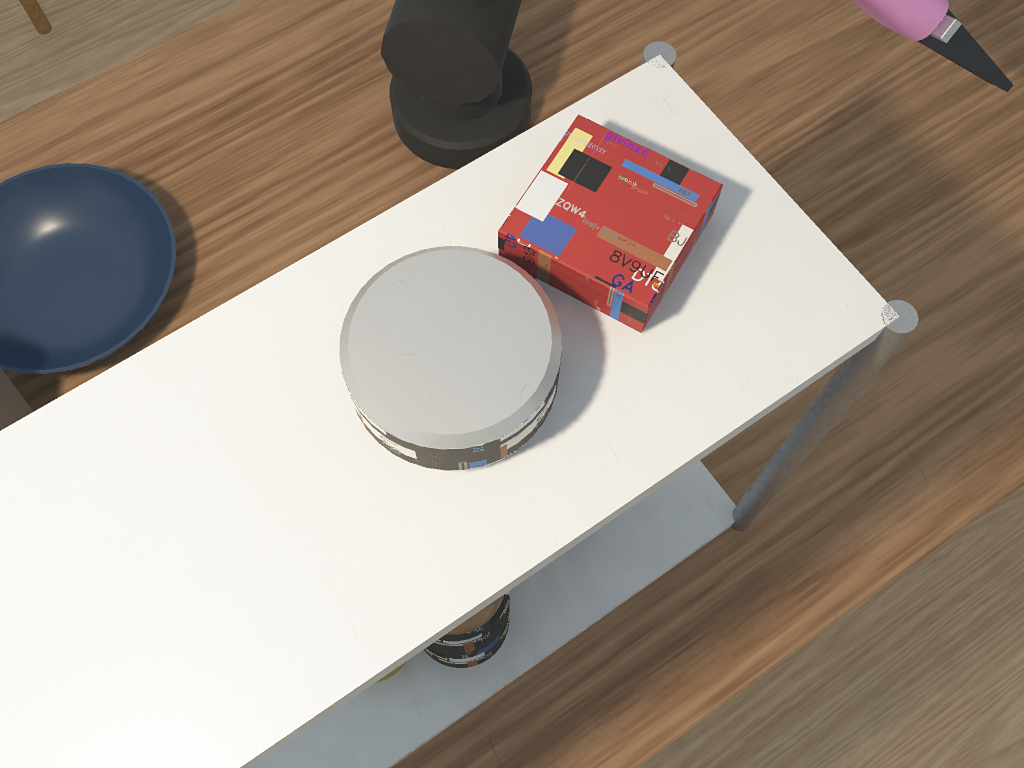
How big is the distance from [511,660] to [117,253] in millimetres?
436

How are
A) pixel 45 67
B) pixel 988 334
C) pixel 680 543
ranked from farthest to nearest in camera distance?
pixel 45 67
pixel 988 334
pixel 680 543

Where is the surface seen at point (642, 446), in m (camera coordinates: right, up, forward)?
(0.052, -0.025, 0.419)

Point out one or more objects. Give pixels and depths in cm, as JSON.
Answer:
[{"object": "can", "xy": [451, 357], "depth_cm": 39.5}]

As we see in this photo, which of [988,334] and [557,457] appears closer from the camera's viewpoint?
[557,457]

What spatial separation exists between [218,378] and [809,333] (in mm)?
244

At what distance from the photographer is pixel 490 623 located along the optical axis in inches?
23.00

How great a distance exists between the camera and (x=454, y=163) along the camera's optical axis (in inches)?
33.18

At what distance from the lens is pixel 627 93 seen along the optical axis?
1.589 ft

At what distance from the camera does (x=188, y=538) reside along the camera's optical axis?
0.404 meters

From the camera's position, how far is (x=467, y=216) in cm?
45.9

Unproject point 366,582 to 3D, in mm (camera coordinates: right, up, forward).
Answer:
(-55, -75, 398)

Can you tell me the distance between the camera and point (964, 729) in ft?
5.092

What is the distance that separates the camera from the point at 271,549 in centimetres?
40.2

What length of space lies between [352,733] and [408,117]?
0.463 m

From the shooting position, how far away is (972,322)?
0.805m

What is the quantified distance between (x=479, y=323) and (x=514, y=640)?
35.5 centimetres

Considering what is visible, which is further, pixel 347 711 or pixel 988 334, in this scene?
pixel 988 334
